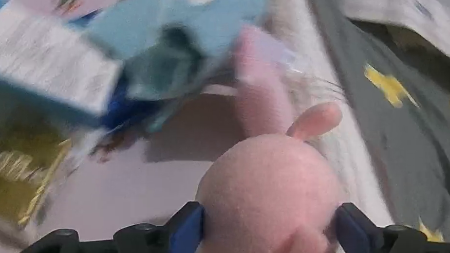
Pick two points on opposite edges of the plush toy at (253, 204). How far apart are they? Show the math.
Real size ≈ 4.8 cm
Edges: (200, 202), (336, 208)
Size in the image = √((336 - 200)² + (208 - 202)²) = 136 px
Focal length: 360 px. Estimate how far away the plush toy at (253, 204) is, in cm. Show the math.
Depth = focal length × real size / size in the image = 360 × 4.8 / 136 = 12.7 cm
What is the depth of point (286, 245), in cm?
11.3
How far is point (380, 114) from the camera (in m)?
0.38
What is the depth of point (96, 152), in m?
0.25
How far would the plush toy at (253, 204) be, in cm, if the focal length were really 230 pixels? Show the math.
Depth = focal length × real size / size in the image = 230 × 4.8 / 136 = 8.1 cm
